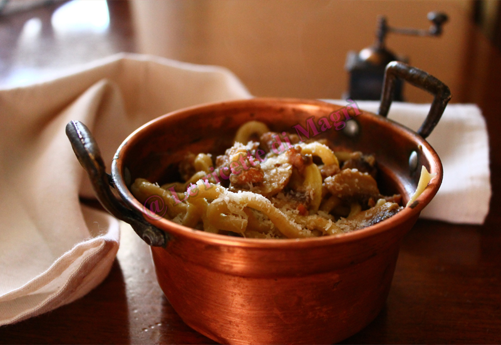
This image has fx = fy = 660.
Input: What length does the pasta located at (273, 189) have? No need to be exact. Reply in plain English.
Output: About 13 centimeters.
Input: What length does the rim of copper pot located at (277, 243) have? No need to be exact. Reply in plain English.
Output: About 13 centimeters.
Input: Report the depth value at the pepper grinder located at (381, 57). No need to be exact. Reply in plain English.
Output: Approximately 52 centimeters.
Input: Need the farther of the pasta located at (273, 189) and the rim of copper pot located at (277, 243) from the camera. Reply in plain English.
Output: Probably the pasta.
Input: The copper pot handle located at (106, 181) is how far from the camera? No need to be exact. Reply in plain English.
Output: I'd say 26 centimeters.
